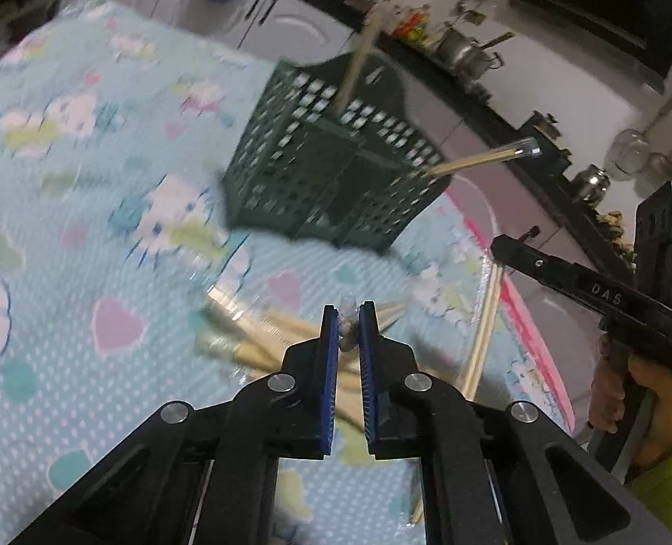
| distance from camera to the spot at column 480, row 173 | 72.2 centimeters. |
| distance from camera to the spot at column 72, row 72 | 24.4 centimeters. |
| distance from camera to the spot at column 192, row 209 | 24.5 centimeters. |
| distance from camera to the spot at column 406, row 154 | 34.2 centimeters. |
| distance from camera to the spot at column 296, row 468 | 16.7 centimeters. |
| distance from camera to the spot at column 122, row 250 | 18.7 centimeters. |
